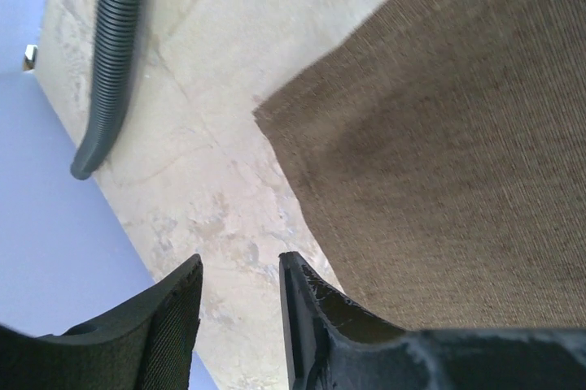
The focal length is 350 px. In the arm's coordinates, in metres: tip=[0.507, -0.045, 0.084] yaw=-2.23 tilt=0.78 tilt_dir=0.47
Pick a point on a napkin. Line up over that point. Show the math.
Napkin: at (468, 162)
Spot straight below the gripper: (328, 200)
Offset right in the image ≈ 0.060 m
Offset up in the image ≈ 0.040 m
Image right, in the arm's axes = (cos(yaw), sin(yaw)) = (cos(-2.23), sin(-2.23)) = (-0.612, -0.790)
Image up, in the arm's axes = (-sin(yaw), cos(yaw)) = (0.790, -0.612)
Move = offset right * image right + offset up * image up = 0.060 * (-0.612, -0.790) + 0.040 * (0.790, -0.612) = (-0.005, -0.072) m
Target = tip + move = (0.507, -0.045) + (-0.005, -0.072) = (0.502, -0.117) m
Length of the move = sqrt((-0.005)^2 + (-0.072)^2) = 0.072 m
Lined up to begin with (within 0.02 m)? 0.072 >= 0.02, so no
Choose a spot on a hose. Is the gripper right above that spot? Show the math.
Hose: at (110, 81)
Spot straight below the gripper: (328, 200)
Offset right in the image ≈ -0.163 m
Offset up in the image ≈ 0.045 m
Image right, in the arm's axes = (cos(yaw), sin(yaw)) = (cos(-2.23), sin(-2.23)) = (-0.612, -0.790)
Image up, in the arm's axes = (-sin(yaw), cos(yaw)) = (0.790, -0.612)
Move = offset right * image right + offset up * image up = -0.163 * (-0.612, -0.790) + 0.045 * (0.790, -0.612) = (0.135, 0.101) m
Target = tip + move = (0.507, -0.045) + (0.135, 0.101) = (0.642, 0.056) m
Length of the move = sqrt(0.135^2 + 0.101^2) = 0.169 m
Lined up (within 0.02 m)? 0.169 >= 0.02, so no
